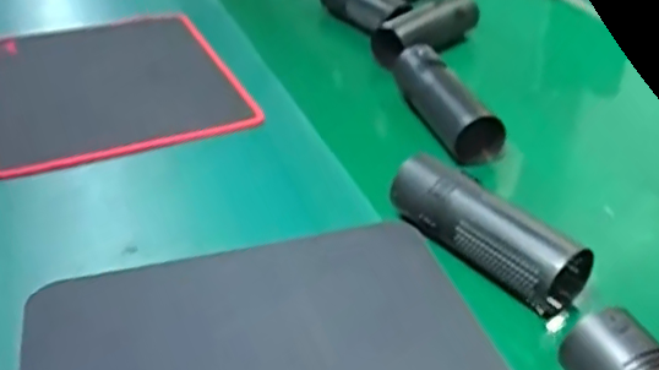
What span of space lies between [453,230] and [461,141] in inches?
6.51

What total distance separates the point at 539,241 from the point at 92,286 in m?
0.34

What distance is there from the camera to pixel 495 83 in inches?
54.38

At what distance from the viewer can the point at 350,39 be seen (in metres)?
1.28

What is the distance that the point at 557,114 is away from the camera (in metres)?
1.37

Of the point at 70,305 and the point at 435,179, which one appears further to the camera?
the point at 435,179

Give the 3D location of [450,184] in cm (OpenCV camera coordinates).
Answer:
(10.0, -0.1, 58.4)

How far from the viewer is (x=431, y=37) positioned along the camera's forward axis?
101.2 centimetres

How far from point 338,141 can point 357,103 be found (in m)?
0.10

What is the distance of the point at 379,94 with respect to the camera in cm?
144.8

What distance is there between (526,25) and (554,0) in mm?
69

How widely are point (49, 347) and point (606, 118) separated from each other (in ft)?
3.75

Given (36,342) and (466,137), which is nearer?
(36,342)

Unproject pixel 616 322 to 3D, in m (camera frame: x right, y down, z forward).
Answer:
(0.178, 0.085, 0.435)

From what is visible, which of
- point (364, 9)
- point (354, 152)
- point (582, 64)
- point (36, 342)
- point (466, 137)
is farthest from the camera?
point (354, 152)

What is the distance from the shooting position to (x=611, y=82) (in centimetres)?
133.6

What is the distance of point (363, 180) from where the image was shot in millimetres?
1549

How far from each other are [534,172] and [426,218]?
91.1 centimetres

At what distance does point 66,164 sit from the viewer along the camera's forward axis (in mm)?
733

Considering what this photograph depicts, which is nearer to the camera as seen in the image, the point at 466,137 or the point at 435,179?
the point at 435,179

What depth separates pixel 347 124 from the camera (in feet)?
4.83

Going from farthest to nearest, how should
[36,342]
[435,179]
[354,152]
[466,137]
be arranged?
[354,152] → [466,137] → [435,179] → [36,342]

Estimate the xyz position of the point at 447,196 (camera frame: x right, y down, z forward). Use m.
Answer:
(0.097, 0.010, 0.578)
